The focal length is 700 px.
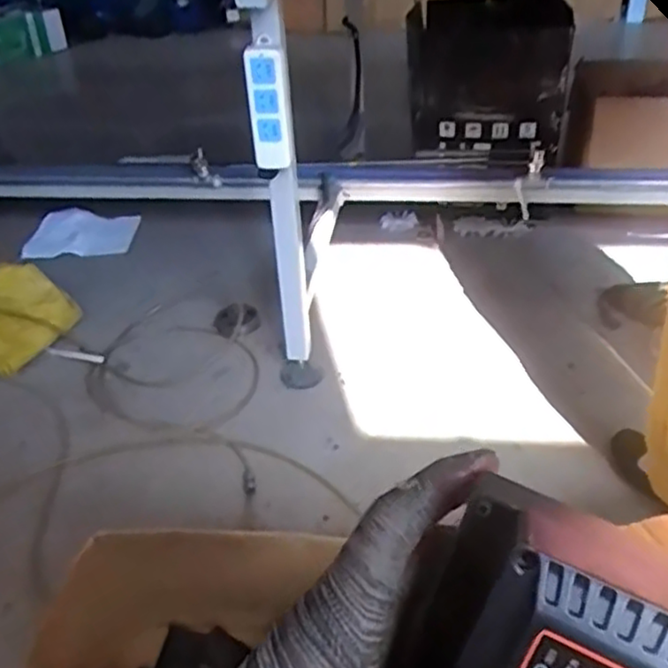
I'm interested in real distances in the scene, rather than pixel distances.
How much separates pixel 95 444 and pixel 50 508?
0.12m

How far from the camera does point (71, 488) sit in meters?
1.15

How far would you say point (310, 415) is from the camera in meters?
1.25

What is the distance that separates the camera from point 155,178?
1603 millimetres

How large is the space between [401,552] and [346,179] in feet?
4.22

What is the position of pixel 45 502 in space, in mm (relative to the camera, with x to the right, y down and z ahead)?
(-474, 276, 1142)

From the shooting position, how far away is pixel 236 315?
1.36 metres

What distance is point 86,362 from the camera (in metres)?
1.37

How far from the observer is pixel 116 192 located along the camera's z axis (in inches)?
65.05

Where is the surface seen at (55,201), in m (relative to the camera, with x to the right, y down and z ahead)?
(-0.660, -0.313, 1.647)

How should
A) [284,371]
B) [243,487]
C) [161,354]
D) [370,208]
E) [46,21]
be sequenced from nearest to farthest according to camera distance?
1. [243,487]
2. [284,371]
3. [161,354]
4. [370,208]
5. [46,21]

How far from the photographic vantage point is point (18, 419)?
1.38 meters

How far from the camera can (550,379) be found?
4.147 feet

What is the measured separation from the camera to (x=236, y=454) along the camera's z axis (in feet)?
3.72

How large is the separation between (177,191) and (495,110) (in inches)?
29.16

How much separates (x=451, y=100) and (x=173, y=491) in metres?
1.08

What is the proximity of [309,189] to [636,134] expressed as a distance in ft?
2.41

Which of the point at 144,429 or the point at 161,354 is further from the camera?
the point at 161,354

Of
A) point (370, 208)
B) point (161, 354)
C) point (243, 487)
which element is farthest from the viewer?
point (370, 208)

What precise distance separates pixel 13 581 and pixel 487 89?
4.439 ft

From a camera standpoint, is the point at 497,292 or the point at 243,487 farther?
the point at 497,292

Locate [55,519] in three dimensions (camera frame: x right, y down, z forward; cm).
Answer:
(-46.0, 30.5, 114.7)

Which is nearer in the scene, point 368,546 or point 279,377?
point 368,546
